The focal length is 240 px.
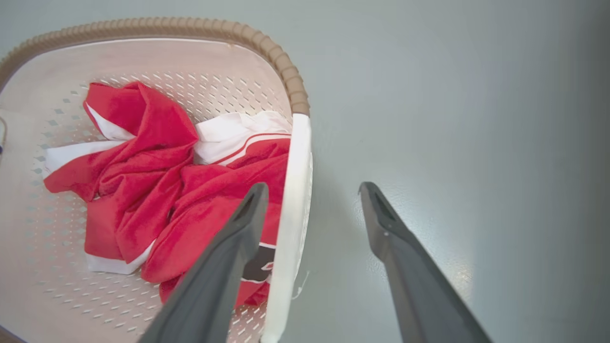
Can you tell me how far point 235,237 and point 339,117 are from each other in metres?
0.214

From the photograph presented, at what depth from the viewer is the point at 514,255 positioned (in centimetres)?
20.8

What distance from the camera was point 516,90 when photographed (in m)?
0.232

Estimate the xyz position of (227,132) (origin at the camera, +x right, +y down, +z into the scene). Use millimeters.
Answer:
(-84, -41, 255)

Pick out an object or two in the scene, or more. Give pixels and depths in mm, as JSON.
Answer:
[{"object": "red garment", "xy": [143, 190], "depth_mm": 223}]

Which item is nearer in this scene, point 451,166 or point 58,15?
point 451,166

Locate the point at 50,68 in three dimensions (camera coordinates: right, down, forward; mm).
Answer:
(-228, -92, 196)

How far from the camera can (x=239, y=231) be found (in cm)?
7.8

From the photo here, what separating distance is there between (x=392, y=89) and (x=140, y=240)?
30.2cm

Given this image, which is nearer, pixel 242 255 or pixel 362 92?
pixel 242 255

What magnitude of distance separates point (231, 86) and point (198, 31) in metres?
0.059

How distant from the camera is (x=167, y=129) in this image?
0.225 meters

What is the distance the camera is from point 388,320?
222 mm

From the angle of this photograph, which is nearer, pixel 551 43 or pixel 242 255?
pixel 242 255

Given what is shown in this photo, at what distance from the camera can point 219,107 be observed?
240mm

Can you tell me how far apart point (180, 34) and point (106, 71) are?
115 mm

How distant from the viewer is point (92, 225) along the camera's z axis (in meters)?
0.226

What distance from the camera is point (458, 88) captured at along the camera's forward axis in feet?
0.800
